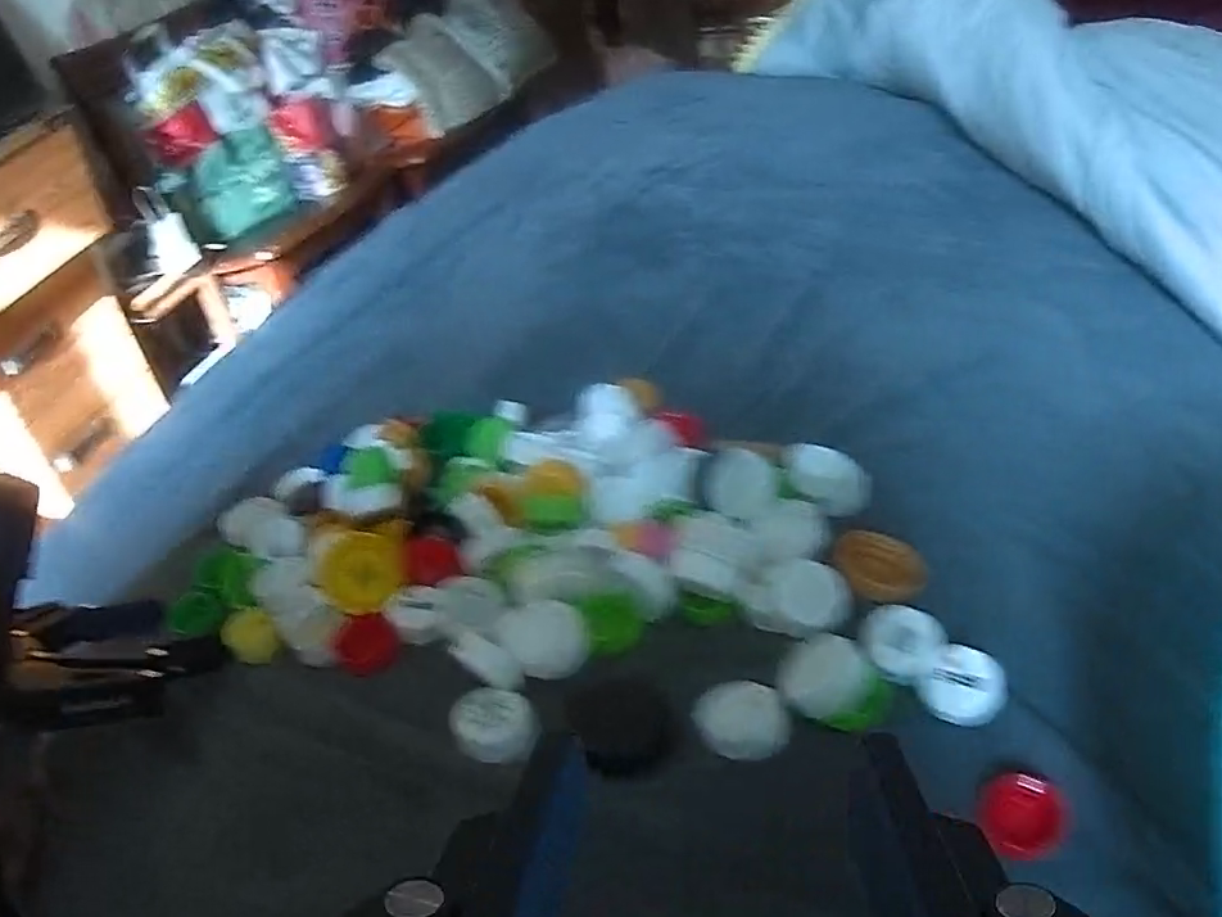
Question: If a robot asked for the item further left, in the camera's view, chose wrongly, which did it take, the red cap at 1026,812 or the white cap at 743,719?
A: the white cap
B: the red cap
Answer: B

Question: From the camera's view, which of the two is not the leftmost: the black cap at 621,726 or the red cap at 1026,812?
A: the red cap
B: the black cap
Answer: A

